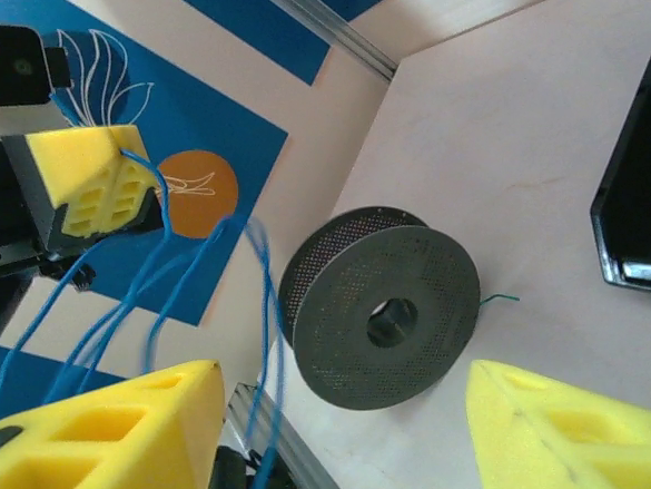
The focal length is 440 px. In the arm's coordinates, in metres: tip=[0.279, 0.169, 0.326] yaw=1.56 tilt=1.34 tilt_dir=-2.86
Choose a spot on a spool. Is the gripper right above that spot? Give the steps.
Spool: pixel (380, 291)
Where the gripper would land: right of the image
Gap right in the image ≈ -0.169 m
Gap up in the image ≈ 0.188 m
Image right, in the arm's axes = (cos(yaw), sin(yaw)) = (cos(1.56), sin(1.56)) = (0.011, 1.000)
Image up, in the arm's axes = (-sin(yaw), cos(yaw)) = (-1.000, 0.011)
Move = gap right × image right + gap up × image up = -0.169 × (0.011, 1.000) + 0.188 × (-1.000, 0.011) = (-0.190, -0.167) m
Goal = tip + move = (0.279, 0.169) + (-0.190, -0.167) = (0.089, 0.002) m
Length of the move = √((-0.190)² + (-0.167)²) = 0.253 m
Lined up (within 0.02 m)? 0.253 ≥ 0.02, so no
